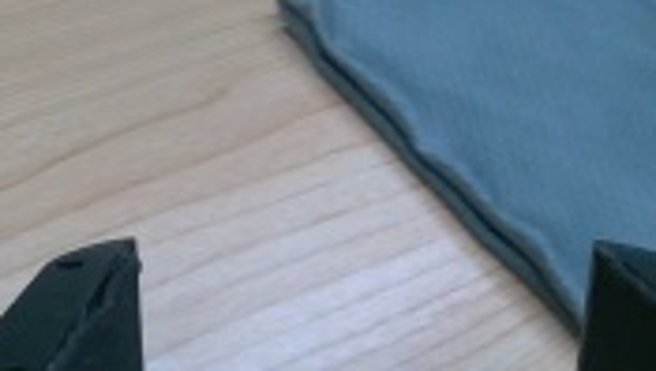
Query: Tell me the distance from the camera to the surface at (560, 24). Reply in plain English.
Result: Around 23.3cm.
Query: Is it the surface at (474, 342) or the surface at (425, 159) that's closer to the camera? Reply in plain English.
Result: The surface at (474, 342).
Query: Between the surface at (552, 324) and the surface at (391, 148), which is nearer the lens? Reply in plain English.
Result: The surface at (552, 324) is nearer.
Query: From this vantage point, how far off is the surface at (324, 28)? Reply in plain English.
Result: That's 20.2cm.
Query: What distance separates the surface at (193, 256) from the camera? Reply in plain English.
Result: Approximately 15.6cm.
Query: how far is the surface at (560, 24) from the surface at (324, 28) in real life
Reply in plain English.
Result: About 7.2cm.
